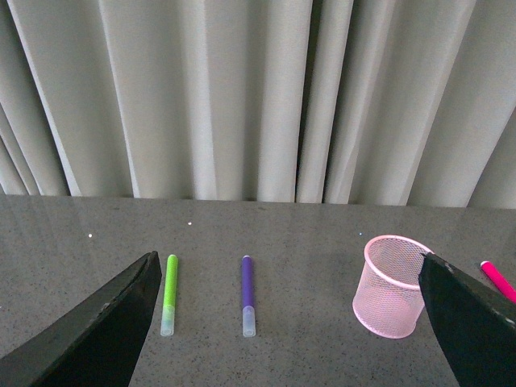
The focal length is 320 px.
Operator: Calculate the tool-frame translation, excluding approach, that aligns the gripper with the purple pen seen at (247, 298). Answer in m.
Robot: 0.022 m to the left, then 0.263 m down
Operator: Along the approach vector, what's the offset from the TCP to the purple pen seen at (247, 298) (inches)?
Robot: 9.0 in
